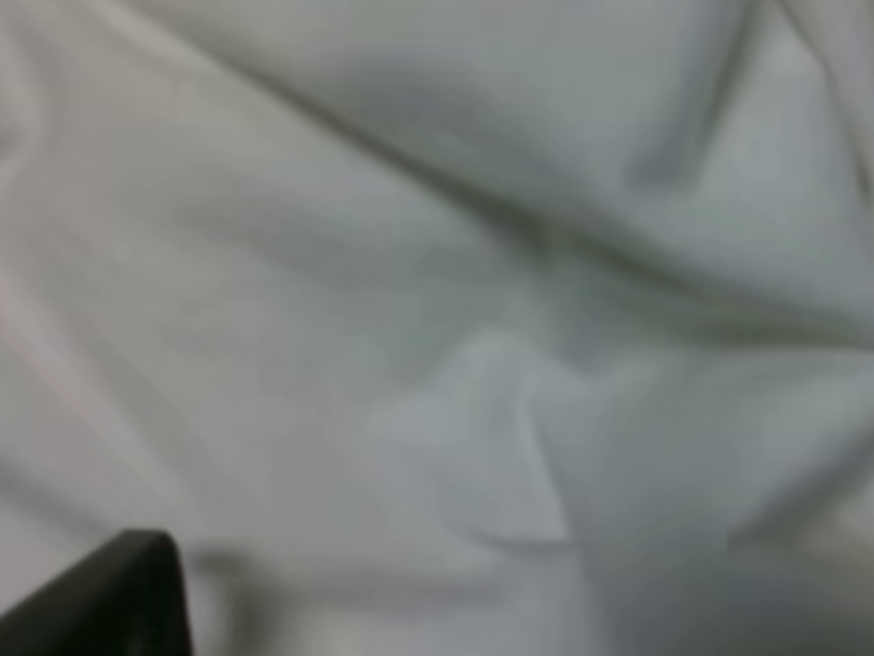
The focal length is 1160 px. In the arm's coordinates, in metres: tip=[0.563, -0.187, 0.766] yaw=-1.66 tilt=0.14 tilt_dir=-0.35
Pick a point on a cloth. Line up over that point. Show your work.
Cloth: pixel (593, 263)
Spot straight below the gripper: (638, 557)
Error right in the picture ≈ -0.005 m
Error up in the picture ≈ 0.032 m
Picture right, in the arm's axes = (cos(yaw), sin(yaw)) = (cos(-1.66), sin(-1.66)) = (-0.089, -0.996)
Picture up, in the arm's axes = (-sin(yaw), cos(yaw)) = (0.996, -0.089)
Move = error right × picture right + error up × picture up = -0.005 × (-0.089, -0.996) + 0.032 × (0.996, -0.089) = (0.032, 0.002) m
Target = tip + move = (0.563, -0.187) + (0.032, 0.002) = (0.595, -0.185) m
Length of the move = √(0.032² + 0.002²) = 0.032 m
Lined up already (within 0.02 m)? 0.032 ≥ 0.02, so no
